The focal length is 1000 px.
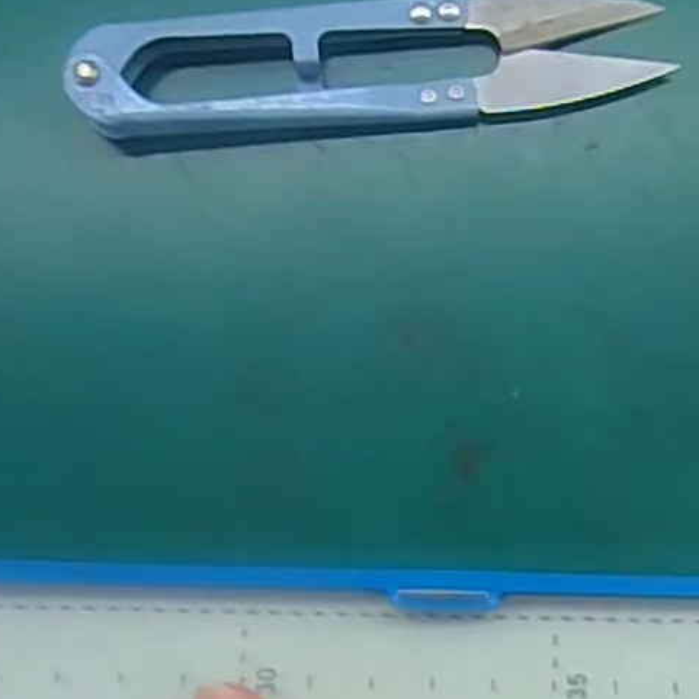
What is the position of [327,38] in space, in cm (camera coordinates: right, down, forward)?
(-0.3, -5.5, 17.7)

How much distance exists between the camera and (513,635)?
16.4 centimetres

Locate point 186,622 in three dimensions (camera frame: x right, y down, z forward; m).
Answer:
(-0.026, 0.045, 0.168)

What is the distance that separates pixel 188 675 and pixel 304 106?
0.319 feet

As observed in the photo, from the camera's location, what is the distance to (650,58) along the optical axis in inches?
6.98

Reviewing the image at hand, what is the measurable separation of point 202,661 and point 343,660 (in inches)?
0.90

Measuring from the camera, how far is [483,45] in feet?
0.58

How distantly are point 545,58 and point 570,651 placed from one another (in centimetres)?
10.4

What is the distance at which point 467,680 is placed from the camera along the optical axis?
0.16 m

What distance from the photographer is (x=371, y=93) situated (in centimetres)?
17.6

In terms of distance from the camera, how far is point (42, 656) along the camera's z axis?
0.17 meters

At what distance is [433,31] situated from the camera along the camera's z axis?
178mm

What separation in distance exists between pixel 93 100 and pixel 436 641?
0.352ft

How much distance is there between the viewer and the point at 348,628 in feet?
0.55

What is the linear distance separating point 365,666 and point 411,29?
110mm

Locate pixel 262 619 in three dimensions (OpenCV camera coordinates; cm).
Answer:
(-1.4, 4.5, 16.8)

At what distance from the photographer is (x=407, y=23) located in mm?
178
